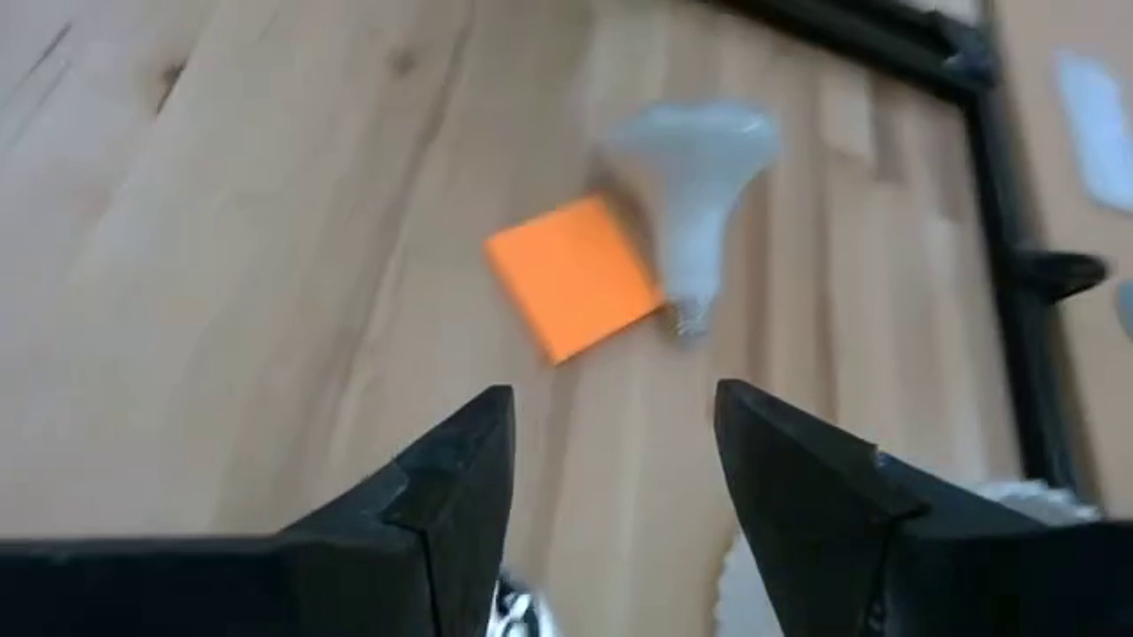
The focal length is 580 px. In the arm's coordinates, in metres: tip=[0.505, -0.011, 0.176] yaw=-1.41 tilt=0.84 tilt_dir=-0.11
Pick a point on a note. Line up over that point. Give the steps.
Note: pixel (576, 276)
Spot straight below the gripper: (478, 515)
Error right in the picture ≈ 0.043 m
Error up in the picture ≈ 0.124 m
Picture right, in the arm's axes = (cos(yaw), sin(yaw)) = (cos(-1.41), sin(-1.41)) = (0.160, -0.987)
Picture up, in the arm's axes = (-sin(yaw), cos(yaw)) = (0.987, 0.160)
Move = error right * picture right + error up * picture up = 0.043 * (0.160, -0.987) + 0.124 * (0.987, 0.160) = (0.129, -0.023) m
Target = tip + move = (0.505, -0.011) + (0.129, -0.023) = (0.634, -0.034) m
Distance to move = sqrt(0.129^2 + (-0.023)^2) = 0.131 m
Already lined up (within 0.02 m)? 0.131 >= 0.02, so no
